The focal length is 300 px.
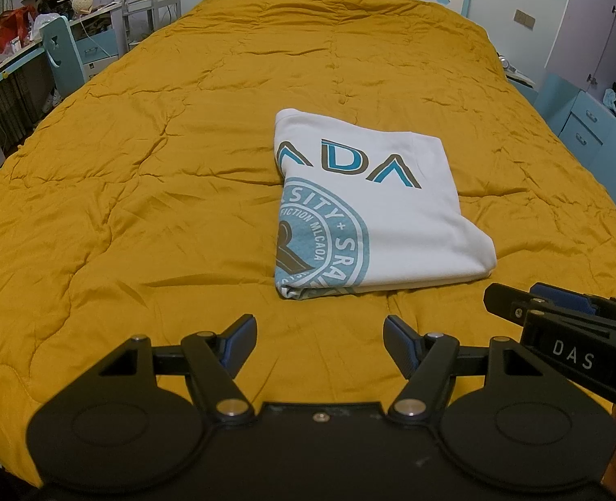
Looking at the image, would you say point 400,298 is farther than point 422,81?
No

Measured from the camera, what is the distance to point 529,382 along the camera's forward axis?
59 millimetres

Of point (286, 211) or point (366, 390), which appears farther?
point (286, 211)

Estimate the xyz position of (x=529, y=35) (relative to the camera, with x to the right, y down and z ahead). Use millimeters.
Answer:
(1476, -1475, 1272)

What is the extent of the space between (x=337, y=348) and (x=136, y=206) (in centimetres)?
29.8

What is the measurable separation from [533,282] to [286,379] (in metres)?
0.322

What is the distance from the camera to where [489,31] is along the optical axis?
131.9cm

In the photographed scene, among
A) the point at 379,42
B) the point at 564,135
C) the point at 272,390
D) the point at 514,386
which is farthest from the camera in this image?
the point at 564,135

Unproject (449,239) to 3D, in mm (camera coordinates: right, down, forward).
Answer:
(165, -13, 338)

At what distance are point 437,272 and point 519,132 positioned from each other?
62.9 cm

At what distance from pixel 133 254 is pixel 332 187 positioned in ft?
0.808

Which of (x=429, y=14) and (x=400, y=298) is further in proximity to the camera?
(x=429, y=14)

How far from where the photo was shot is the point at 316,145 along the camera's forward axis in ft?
1.413

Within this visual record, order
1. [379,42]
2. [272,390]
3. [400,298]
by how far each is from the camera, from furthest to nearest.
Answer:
[379,42] > [400,298] > [272,390]

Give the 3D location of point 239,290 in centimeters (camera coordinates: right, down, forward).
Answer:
(-6.7, 3.9, 29.7)

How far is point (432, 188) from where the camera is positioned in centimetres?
38.7

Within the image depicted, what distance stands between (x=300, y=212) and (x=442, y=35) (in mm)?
1387

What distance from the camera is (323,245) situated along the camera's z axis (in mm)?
327

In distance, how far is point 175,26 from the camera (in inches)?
35.57

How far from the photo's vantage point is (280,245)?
0.325m

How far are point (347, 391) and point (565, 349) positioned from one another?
19.0 centimetres

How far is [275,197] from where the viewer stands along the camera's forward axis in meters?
0.392

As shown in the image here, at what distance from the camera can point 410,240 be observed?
333 millimetres
